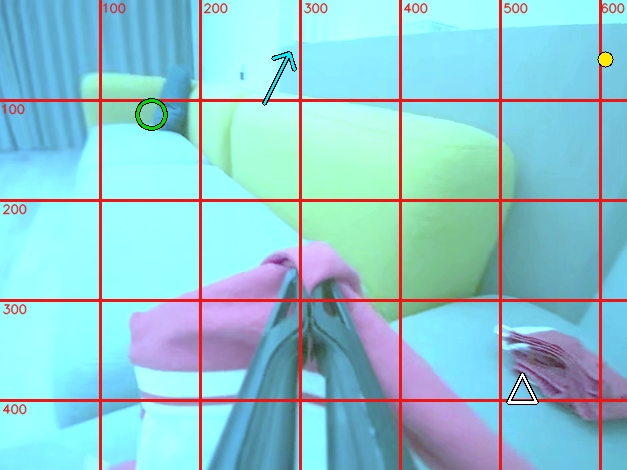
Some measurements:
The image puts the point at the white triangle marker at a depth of 424 millimeters.
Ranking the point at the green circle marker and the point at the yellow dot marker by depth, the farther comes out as the point at the green circle marker.
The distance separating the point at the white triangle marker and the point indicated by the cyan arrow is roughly 1643 millimeters.
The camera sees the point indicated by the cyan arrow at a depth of 1577 millimeters.
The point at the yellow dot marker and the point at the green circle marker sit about 2514 millimeters from each other.
